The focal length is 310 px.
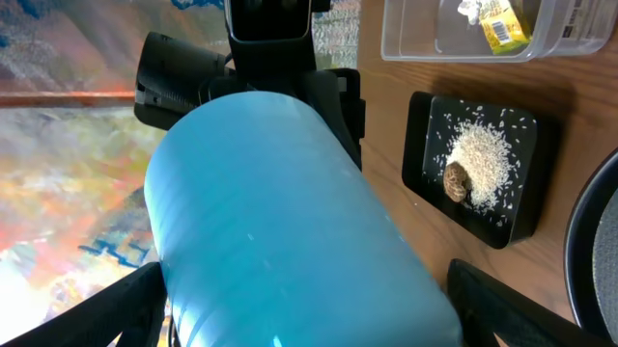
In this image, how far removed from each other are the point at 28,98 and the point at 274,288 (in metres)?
1.044

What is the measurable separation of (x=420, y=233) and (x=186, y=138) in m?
0.641

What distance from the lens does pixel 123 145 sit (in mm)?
894

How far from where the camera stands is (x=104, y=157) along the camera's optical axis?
0.896 meters

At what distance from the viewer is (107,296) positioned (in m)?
0.074

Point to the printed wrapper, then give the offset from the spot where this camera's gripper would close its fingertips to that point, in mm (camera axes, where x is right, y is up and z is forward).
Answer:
(507,24), offset (244, 214, 280)

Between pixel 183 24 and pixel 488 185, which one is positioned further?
pixel 183 24

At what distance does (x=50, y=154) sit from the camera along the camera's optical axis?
2.822 feet

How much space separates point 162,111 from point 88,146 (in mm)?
806

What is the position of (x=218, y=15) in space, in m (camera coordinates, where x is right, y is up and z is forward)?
(-0.230, 0.412, 0.820)

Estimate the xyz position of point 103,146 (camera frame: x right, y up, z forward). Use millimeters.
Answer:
(-575, 74, 884)

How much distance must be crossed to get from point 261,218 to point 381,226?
30 mm

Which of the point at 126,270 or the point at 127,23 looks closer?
the point at 127,23

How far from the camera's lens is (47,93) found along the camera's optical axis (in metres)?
0.805

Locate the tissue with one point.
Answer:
(473, 9)

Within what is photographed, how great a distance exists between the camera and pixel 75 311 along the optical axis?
0.067 meters

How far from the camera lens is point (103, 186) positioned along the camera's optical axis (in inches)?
36.47

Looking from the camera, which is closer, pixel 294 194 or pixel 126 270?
pixel 294 194

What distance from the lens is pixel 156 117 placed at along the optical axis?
0.246m
